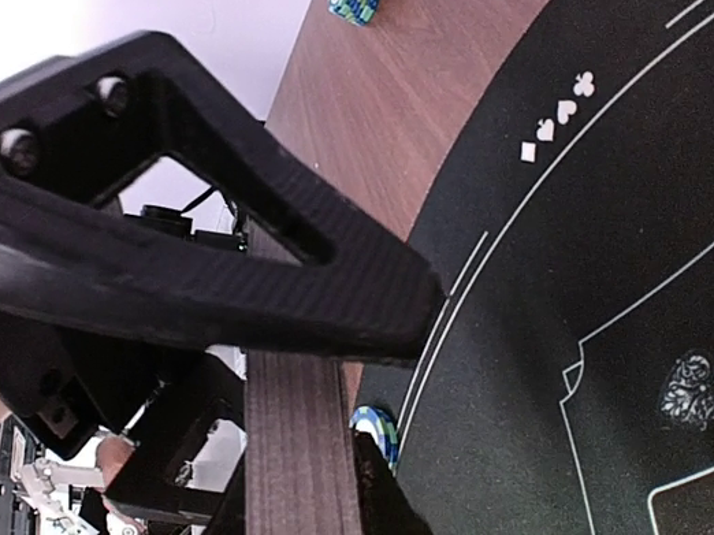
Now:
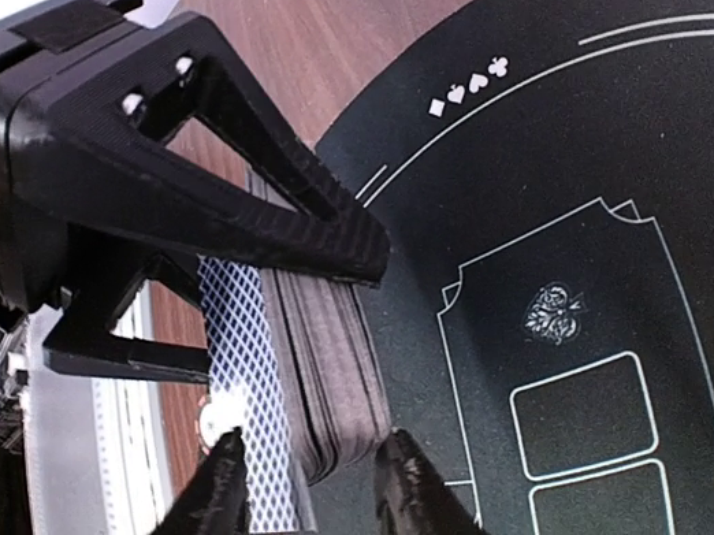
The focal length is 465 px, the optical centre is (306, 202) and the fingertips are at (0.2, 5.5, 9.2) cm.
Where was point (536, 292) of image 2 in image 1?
[672, 365]
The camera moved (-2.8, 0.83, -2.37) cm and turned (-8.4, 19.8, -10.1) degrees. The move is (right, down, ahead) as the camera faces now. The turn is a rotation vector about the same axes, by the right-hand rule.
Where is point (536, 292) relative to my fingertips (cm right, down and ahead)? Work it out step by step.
In image 1: (672, 365)
Lens distortion: too large to triangulate
Estimated depth ≈ 14.2 cm
Right of the camera ≈ 7.8 cm
Down from the camera ≈ 3.0 cm
Offset = (right, down, depth) - fingertips = (7.8, 3.0, 14.2) - (0.2, 5.5, 9.2) = (7.6, -2.5, 5.0) cm
Between the fingers? no
